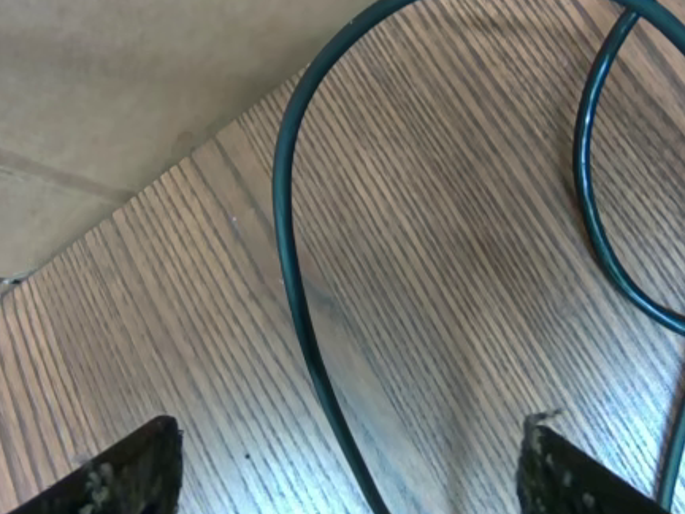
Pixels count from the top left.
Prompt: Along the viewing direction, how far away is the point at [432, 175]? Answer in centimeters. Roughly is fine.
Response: Maybe 18 centimeters.

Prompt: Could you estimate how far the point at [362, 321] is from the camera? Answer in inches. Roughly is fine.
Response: The point at [362, 321] sits about 7 inches away.

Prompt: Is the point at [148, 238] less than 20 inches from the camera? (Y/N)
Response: Y

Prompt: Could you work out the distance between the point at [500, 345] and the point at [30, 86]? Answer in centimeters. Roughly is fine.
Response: roughly 17 centimeters

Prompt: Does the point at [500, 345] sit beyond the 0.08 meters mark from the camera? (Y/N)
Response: Y

